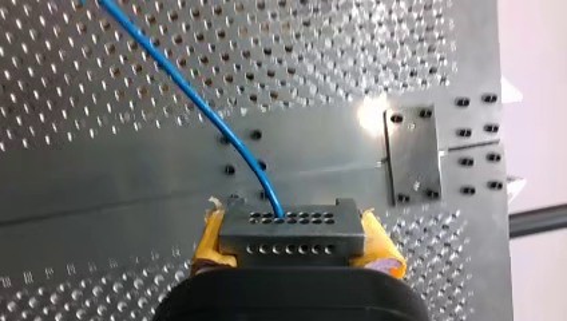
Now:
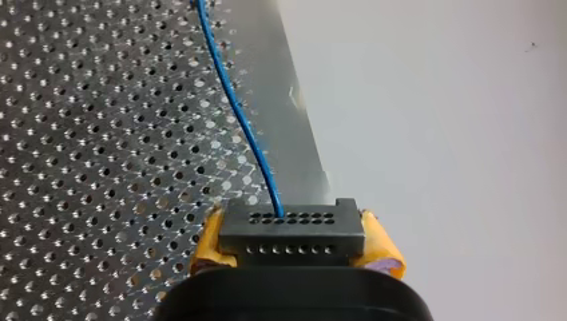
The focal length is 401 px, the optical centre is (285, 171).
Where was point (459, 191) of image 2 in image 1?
out of view
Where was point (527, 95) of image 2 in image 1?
out of view
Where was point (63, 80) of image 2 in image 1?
out of view
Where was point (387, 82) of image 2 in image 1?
out of view
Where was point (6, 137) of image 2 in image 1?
out of view
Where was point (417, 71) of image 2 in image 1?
out of view
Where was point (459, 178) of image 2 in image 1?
out of view
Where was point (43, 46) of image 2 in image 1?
out of view
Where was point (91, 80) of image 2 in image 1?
out of view
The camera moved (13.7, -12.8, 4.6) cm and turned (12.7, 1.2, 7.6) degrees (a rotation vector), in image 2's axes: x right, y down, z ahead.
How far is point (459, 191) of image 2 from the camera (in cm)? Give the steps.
In image 1: out of view, so can't triangulate
Depth ≈ 42.2 cm
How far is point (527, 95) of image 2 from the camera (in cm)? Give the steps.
In image 1: out of view, so can't triangulate
Depth ≈ 44.2 cm
